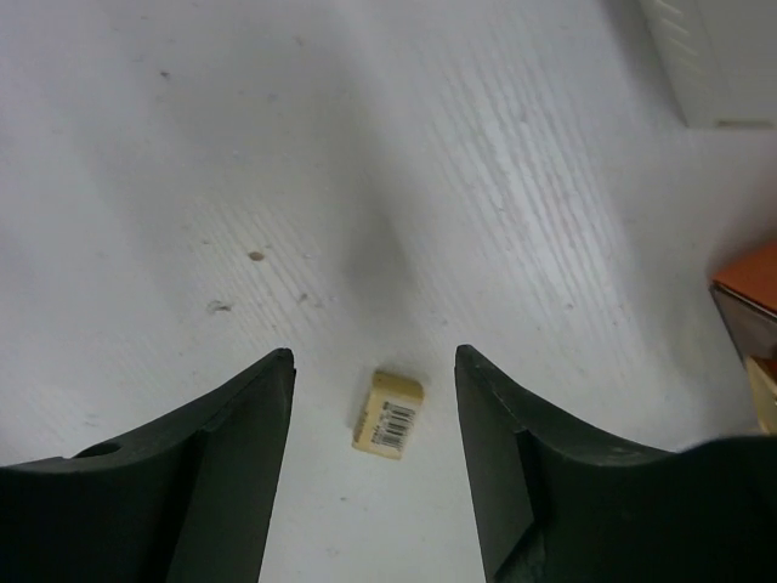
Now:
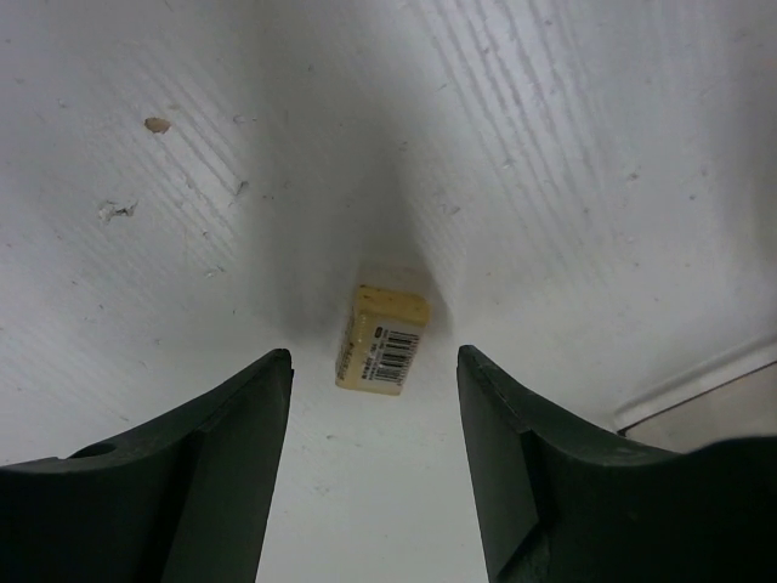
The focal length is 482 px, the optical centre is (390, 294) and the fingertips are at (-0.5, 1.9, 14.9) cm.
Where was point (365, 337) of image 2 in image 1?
[375, 408]
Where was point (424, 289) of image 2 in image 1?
[421, 378]
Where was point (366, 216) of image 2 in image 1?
[383, 323]
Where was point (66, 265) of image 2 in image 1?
[179, 341]
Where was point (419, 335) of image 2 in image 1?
[416, 411]
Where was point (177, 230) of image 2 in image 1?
[256, 322]
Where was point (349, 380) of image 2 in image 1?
[361, 443]
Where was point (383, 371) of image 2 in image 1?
[387, 437]
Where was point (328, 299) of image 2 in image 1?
[353, 385]
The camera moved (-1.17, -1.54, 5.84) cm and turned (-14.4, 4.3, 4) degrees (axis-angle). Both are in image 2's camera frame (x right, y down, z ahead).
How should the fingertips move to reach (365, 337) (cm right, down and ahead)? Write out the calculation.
Same point in image 1: (375, 408)
Lens distortion: small
Without the rotation = (375, 408) rotated by (14.4, -4.3, -4) degrees = (343, 287)
Disparity in y = 287 - 337 = -50 px
Pixels from centre = 287 - 294 = -7 px
Depth = (focal length * move down - pixels from centre * move ahead) / disparity = (482 * (-1.54) - (-7) * 5.84) / (-50) = (-742.28 - (-40.88)) / (-50) = -701.4 / (-50) = 14.0 cm
Right of the camera = (x - centre x) * depth / focal length = (365 - 390) * 14.0 / 482 = -0.7 cm
Down from the camera = (y - centre y) * depth / focal length = (337 - 294) * 14.0 / 482 = 1.2 cm
Offset = (right, down, depth) - fingertips = (-0.7, 1.2, 14.0) - (-0.5, 1.9, 14.9) = (-0.2, -0.7, -0.9) cm
Between the fingers? maybe
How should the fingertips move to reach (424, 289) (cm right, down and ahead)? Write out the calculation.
Same point in image 1: (421, 378)
Lens distortion: small
Without the rotation = (421, 378) rotated by (14.4, -4.3, -4) degrees = (386, 255)
Disparity in x = 386 - 424 = -38 px
Pixels from centre = 386 - 390 = -4 px
Depth = (focal length * move right - pixels from centre * move ahead) / disparity = (482 * (-1.17) - (-4) * 5.84) / (-38) = (-563.94 - (-23.36)) / (-38) = -540.58 / (-38) = 14.2 cm
Right of the camera = (x - centre x) * depth / focal length = (424 - 390) * 14.2 / 482 = 1.0 cm
Down from the camera = (y - centre y) * depth / focal length = (289 - 294) * 14.2 / 482 = -0.1 cm
Offset = (right, down, depth) - fingertips = (1.0, -0.1, 14.2) - (-0.5, 1.9, 14.9) = (1.5, -2.0, -0.7) cm
Between the fingers? no
